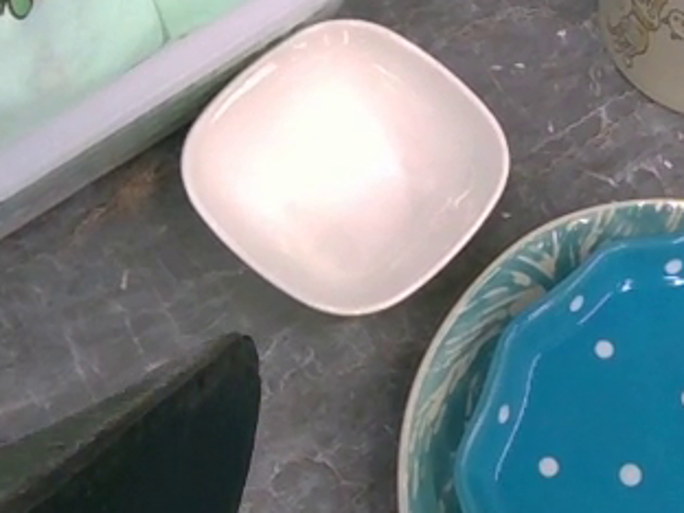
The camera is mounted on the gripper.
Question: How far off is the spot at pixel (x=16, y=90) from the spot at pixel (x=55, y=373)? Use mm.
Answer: 104 mm.

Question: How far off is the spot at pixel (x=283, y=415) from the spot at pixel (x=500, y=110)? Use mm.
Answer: 155 mm.

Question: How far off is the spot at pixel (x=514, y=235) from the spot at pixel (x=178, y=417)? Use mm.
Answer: 278 mm.

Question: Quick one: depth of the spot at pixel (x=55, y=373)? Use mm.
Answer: 371 mm.

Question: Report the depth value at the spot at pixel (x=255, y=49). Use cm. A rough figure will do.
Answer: 35 cm.

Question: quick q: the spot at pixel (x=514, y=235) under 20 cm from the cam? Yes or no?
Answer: No.

